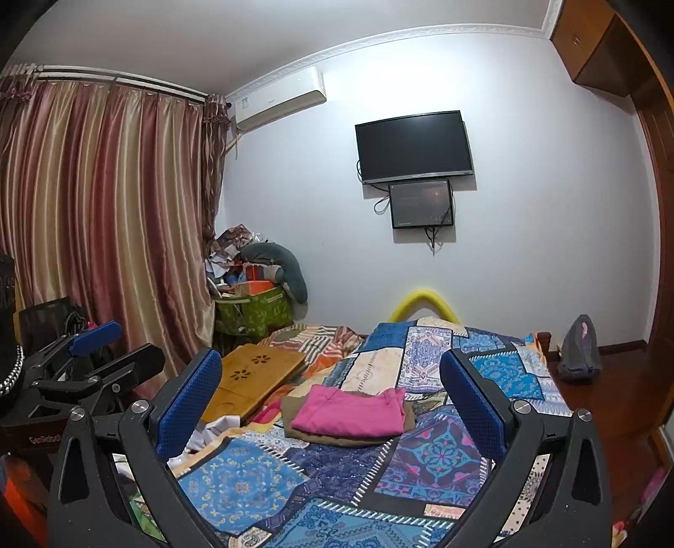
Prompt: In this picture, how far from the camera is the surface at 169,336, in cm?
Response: about 153.5 centimetres

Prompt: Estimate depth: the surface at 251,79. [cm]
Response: about 178.7 centimetres

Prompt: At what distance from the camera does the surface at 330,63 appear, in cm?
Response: about 154.4 centimetres

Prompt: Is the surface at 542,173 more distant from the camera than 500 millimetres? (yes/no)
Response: yes

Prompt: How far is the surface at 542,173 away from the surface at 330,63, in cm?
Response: about 174.7 centimetres

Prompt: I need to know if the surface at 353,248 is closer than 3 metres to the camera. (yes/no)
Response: yes

